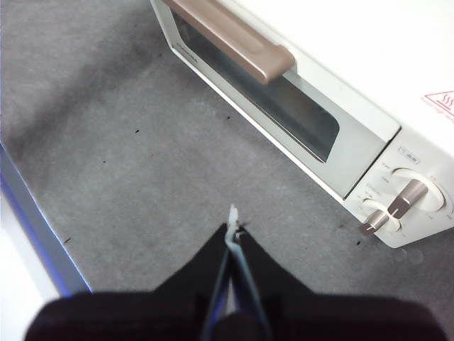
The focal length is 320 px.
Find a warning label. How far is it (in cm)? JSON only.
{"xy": [443, 99], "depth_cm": 17.5}
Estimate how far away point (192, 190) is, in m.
0.38
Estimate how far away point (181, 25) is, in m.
0.35
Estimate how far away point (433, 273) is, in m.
0.32
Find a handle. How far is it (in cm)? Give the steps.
Position in the image: (265, 60)
Endpoints: (216, 46), (239, 18)
Apparent size = sqrt((239 - 216)**2 + (46 - 18)**2) = 36 px
Real size ~ 2.5 cm
Depth = focal length * real size / apparent size = 320 * 2.5 / 36 = 22.2 cm
